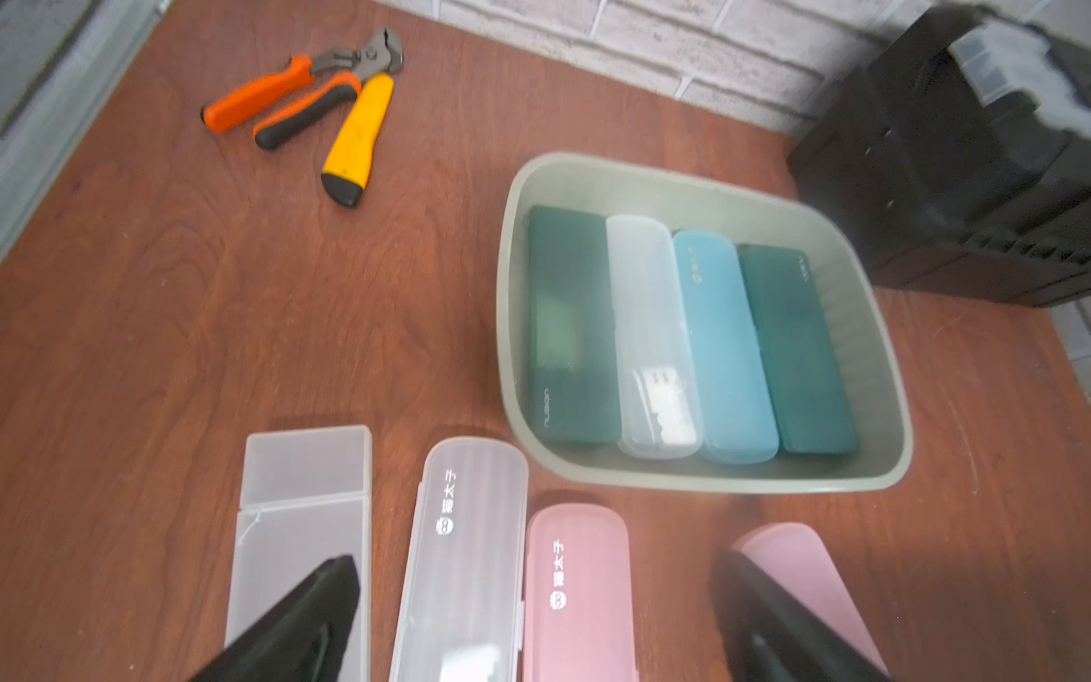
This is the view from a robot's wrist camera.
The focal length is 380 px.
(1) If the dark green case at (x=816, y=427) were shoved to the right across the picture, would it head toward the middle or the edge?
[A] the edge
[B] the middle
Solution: [A] the edge
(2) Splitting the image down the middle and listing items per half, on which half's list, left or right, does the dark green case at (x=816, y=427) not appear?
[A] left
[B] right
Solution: [A] left
